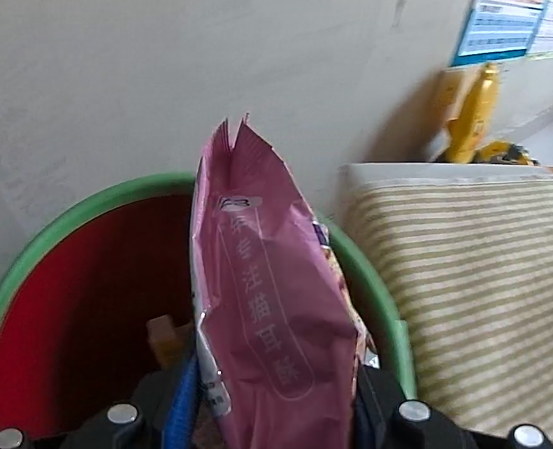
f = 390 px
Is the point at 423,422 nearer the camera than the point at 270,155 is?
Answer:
yes
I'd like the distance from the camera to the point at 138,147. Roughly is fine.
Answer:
15in
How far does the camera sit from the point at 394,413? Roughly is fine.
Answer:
3in
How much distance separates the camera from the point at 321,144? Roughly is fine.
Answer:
23in
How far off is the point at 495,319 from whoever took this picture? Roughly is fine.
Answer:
9in
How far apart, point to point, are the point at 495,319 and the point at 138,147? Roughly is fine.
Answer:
14in
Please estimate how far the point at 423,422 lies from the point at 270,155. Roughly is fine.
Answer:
4in
